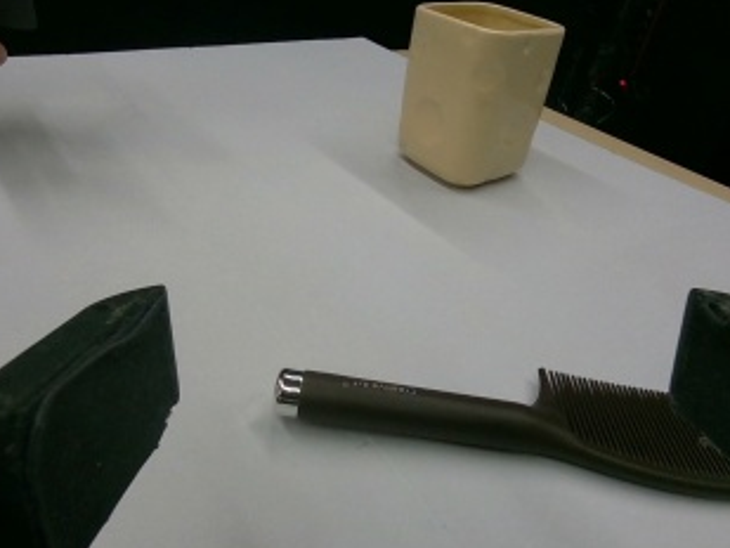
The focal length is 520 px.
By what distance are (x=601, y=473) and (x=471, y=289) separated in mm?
116

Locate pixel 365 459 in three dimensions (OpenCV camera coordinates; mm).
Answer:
(0, 70, 195)

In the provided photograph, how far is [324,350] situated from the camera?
0.238m

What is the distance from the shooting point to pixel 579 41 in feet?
5.844

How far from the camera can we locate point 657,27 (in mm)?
1821

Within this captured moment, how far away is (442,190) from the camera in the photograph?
0.376 metres

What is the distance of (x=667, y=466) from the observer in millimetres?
192

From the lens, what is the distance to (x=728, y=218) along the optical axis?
0.381 metres

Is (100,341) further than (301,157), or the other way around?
(301,157)

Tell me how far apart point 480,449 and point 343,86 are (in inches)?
17.27

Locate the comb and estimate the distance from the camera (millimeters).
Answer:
(518, 421), 198 millimeters

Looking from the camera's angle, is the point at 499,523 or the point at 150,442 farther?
the point at 499,523

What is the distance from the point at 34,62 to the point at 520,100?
0.465 metres

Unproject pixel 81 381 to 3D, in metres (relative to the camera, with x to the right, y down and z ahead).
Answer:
(-0.034, 0.013, 0.063)

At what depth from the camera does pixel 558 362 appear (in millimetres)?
245

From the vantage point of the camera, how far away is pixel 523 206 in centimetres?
36.5

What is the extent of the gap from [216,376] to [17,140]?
0.917 feet
